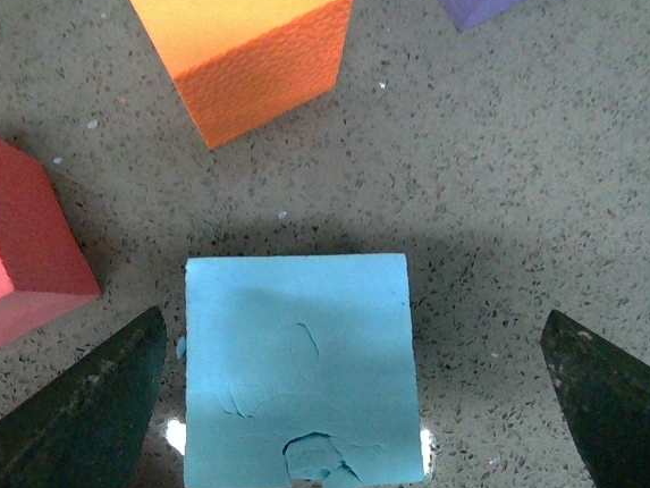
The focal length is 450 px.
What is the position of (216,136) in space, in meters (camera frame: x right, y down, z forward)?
(-0.042, -0.041, 0.171)

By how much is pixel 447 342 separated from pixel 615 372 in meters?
0.098

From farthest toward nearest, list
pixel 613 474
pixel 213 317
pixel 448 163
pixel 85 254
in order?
pixel 448 163 → pixel 85 254 → pixel 213 317 → pixel 613 474

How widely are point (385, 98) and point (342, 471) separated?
14.6 centimetres

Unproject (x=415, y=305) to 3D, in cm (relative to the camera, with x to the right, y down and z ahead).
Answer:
(3.5, 2.4, 17.8)

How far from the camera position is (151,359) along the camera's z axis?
0.300ft

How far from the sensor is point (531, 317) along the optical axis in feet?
0.602

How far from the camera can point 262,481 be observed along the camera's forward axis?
108 mm

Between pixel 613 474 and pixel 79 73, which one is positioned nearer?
pixel 613 474

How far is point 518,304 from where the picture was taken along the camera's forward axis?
184 millimetres

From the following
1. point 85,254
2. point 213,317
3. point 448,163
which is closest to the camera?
point 213,317

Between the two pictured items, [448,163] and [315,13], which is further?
[448,163]

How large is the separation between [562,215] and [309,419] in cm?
14.3

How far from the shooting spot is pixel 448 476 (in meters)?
0.170

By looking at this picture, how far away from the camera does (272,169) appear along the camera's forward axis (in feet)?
0.598

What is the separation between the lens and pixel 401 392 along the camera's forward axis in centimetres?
11.4

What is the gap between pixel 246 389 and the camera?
11.0cm

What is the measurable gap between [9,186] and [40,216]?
1.5 centimetres

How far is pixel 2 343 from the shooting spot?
0.155 m

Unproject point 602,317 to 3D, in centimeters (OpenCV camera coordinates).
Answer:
(11.3, 3.0, 18.6)

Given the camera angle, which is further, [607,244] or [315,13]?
[607,244]

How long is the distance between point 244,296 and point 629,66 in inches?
8.14
